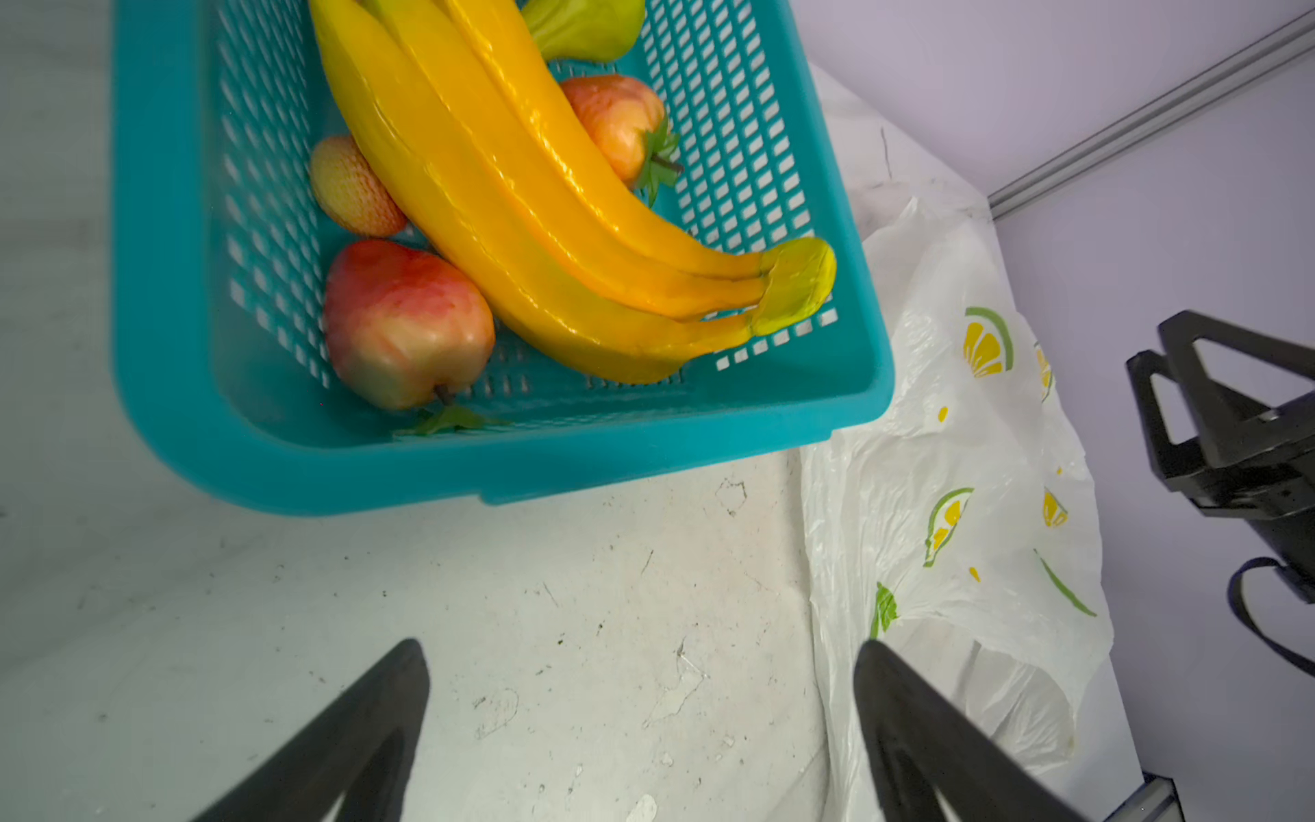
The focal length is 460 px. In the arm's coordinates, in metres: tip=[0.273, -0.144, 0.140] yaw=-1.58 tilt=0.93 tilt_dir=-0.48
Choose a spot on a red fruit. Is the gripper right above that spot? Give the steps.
Red fruit: pixel (408, 320)
Spot straight below the gripper: (483, 622)
Error right in the picture ≈ -0.048 m
Error up in the picture ≈ 0.097 m
Picture right, in the arm's axes = (cos(yaw), sin(yaw)) = (cos(-1.58), sin(-1.58)) = (-0.009, -1.000)
Picture up, in the arm's axes = (-sin(yaw), cos(yaw)) = (1.000, -0.009)
Move = error right · picture right + error up · picture up = -0.048 · (-0.009, -1.000) + 0.097 · (1.000, -0.009) = (0.097, 0.047) m
New position = tip + move = (0.273, -0.144) + (0.097, 0.047) = (0.370, -0.097) m
Length of the move = √(0.097² + 0.047²) = 0.108 m
Lined up (within 0.02 m)? 0.108 ≥ 0.02, so no
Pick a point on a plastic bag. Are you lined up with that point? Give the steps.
Plastic bag: pixel (952, 540)
Spot straight below the gripper: (483, 622)
Error right in the picture ≈ 0.336 m
Error up in the picture ≈ 0.038 m
Picture right, in the arm's axes = (cos(yaw), sin(yaw)) = (cos(-1.58), sin(-1.58)) = (-0.009, -1.000)
Picture up, in the arm's axes = (-sin(yaw), cos(yaw)) = (1.000, -0.009)
Move = error right · picture right + error up · picture up = 0.336 · (-0.009, -1.000) + 0.038 · (1.000, -0.009) = (0.035, -0.336) m
New position = tip + move = (0.273, -0.144) + (0.035, -0.336) = (0.308, -0.480) m
Length of the move = √(0.035² + (-0.336)²) = 0.338 m
Lined up (within 0.02 m)? 0.338 ≥ 0.02, so no
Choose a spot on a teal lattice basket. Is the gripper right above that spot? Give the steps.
Teal lattice basket: pixel (240, 406)
Spot straight below the gripper: (483, 622)
Error right in the picture ≈ -0.077 m
Error up in the picture ≈ 0.048 m
Picture right, in the arm's axes = (cos(yaw), sin(yaw)) = (cos(-1.58), sin(-1.58)) = (-0.009, -1.000)
Picture up, in the arm's axes = (-sin(yaw), cos(yaw)) = (1.000, -0.009)
Move = error right · picture right + error up · picture up = -0.077 · (-0.009, -1.000) + 0.048 · (1.000, -0.009) = (0.049, 0.077) m
New position = tip + move = (0.273, -0.144) + (0.049, 0.077) = (0.322, -0.067) m
Length of the move = √(0.049² + 0.077²) = 0.091 m
Lined up (within 0.02 m)? 0.091 ≥ 0.02, so no
